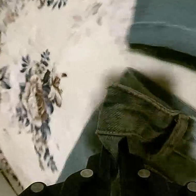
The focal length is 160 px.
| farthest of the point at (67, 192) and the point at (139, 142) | The point at (139, 142) |
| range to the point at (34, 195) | 2.4 inches |
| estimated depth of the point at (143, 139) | 4.0 inches |
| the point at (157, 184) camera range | 2.5 inches |
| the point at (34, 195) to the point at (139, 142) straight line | 2.9 inches |
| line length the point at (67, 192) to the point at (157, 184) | 1.6 inches |
